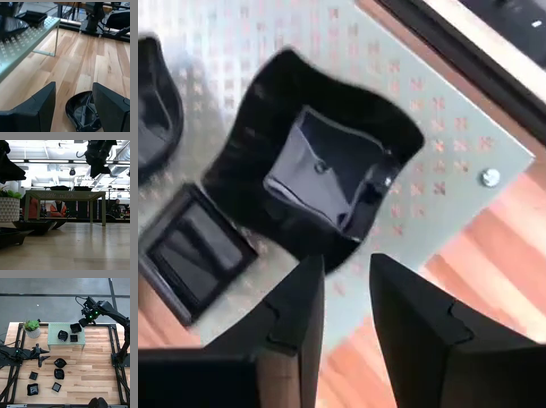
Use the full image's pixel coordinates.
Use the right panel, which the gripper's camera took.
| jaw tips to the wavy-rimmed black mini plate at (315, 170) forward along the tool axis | 9.1 centimetres |
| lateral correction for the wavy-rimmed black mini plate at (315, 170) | left |
